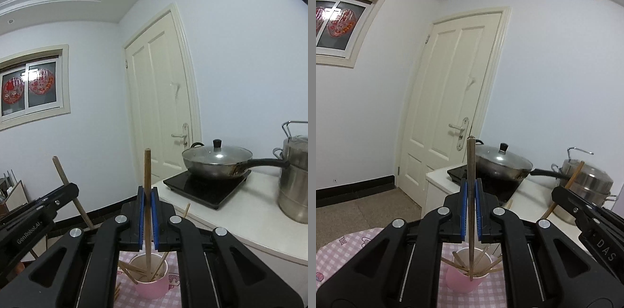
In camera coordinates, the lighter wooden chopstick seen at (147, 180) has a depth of 11.0cm.
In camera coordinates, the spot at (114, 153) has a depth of 164.0cm.
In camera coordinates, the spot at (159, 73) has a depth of 110.1cm.
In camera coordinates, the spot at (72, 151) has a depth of 136.3cm.
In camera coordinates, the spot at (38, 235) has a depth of 6.0cm.
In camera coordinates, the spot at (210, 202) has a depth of 42.8cm.
